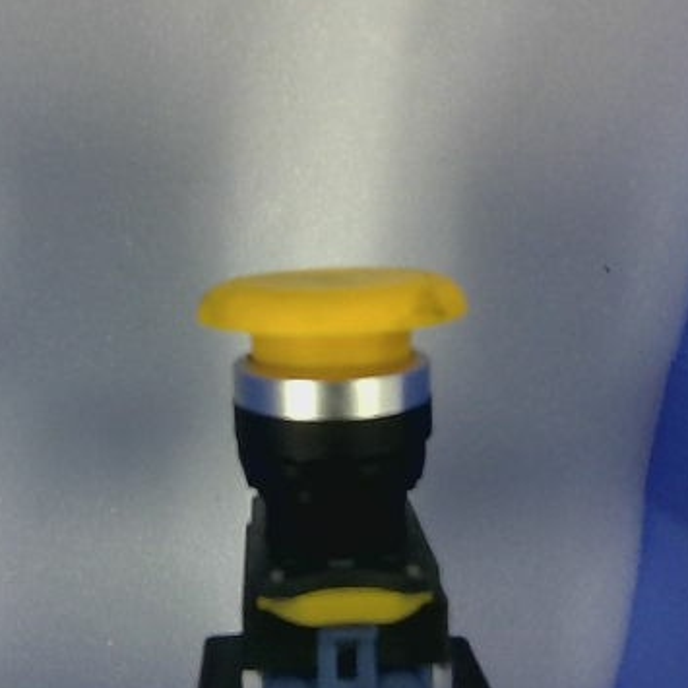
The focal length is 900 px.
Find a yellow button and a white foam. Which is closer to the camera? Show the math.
Yellow button: pixel (318, 322), depth ≈ 12.4 cm
White foam: pixel (152, 103), depth ≈ 18.3 cm
Compare the depths: 12.4 < 18.3
Closer: yellow button
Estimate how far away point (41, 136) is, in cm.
18.3
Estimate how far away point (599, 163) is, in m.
0.19
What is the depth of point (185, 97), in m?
0.18
